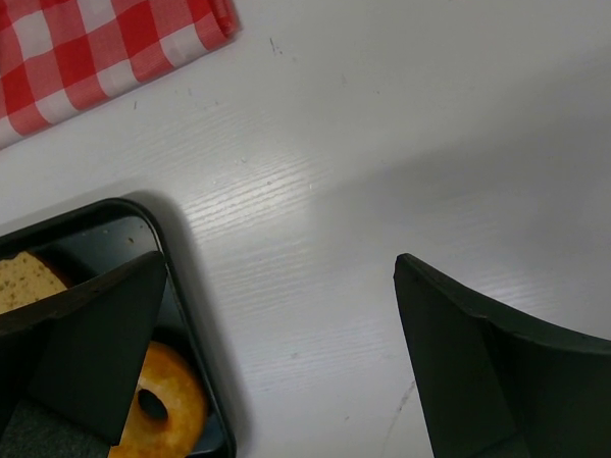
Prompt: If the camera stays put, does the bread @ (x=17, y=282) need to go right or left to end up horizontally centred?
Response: right

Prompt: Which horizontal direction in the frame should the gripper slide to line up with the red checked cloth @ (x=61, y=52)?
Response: left

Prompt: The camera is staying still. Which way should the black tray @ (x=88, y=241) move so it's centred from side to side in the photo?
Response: right

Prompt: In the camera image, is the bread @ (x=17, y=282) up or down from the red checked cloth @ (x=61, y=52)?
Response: down

